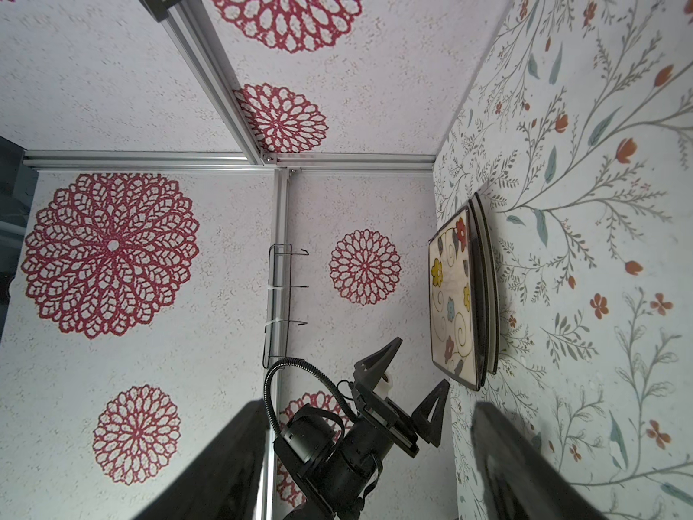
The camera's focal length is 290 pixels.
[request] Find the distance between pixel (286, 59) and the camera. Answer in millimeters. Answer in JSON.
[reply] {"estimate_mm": 461}
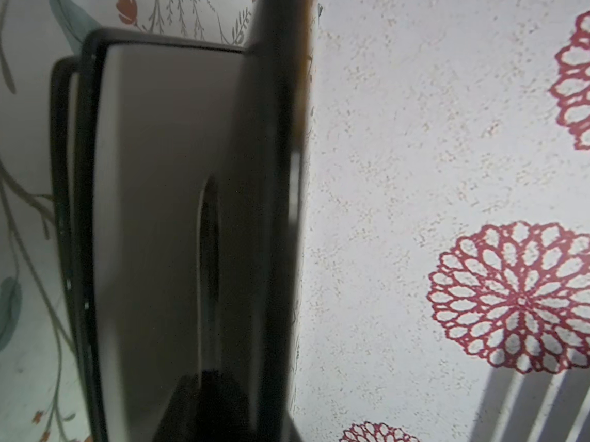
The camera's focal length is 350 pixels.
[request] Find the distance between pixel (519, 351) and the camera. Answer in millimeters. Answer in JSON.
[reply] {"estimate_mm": 549}
